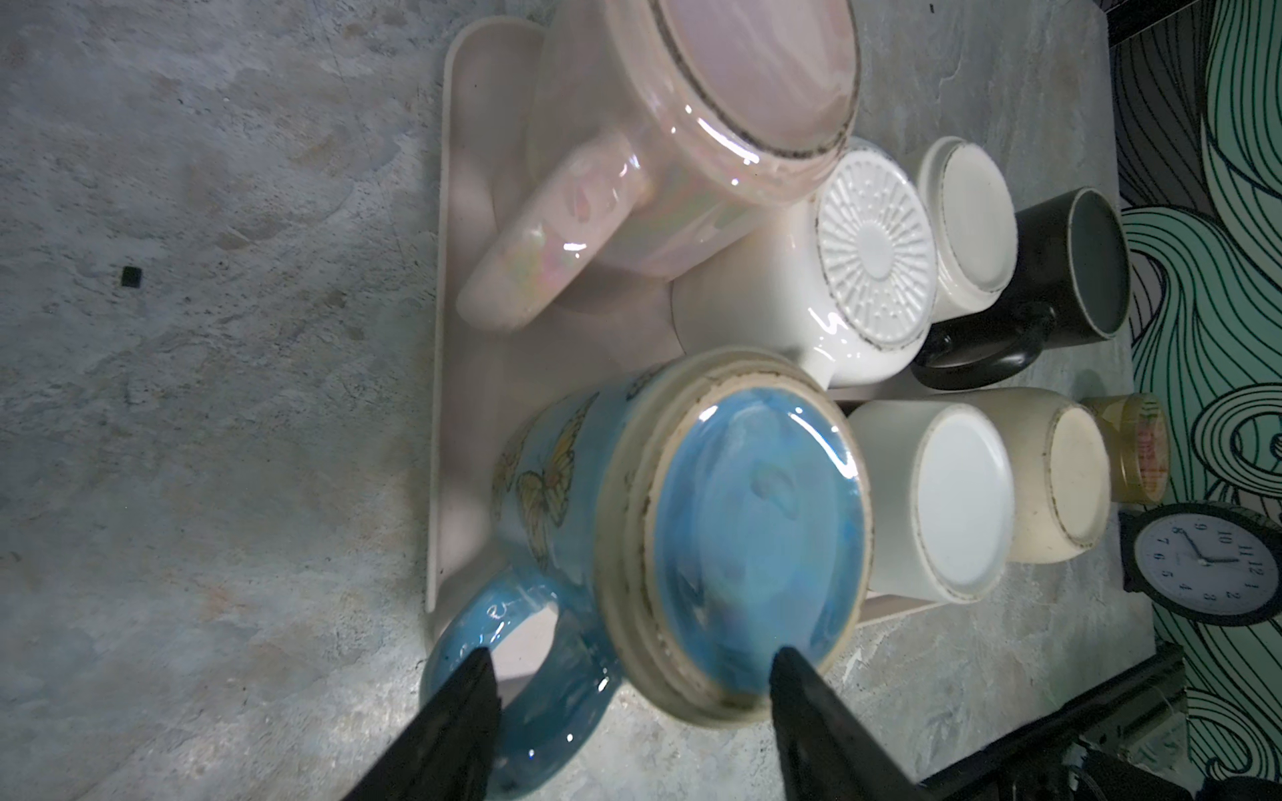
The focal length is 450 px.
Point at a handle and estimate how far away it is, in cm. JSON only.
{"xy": [576, 209], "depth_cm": 10.7}
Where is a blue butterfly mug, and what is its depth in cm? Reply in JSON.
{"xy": [683, 510], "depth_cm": 9.0}
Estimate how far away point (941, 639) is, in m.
0.32
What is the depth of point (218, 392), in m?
0.15
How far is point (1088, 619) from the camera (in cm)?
42.7
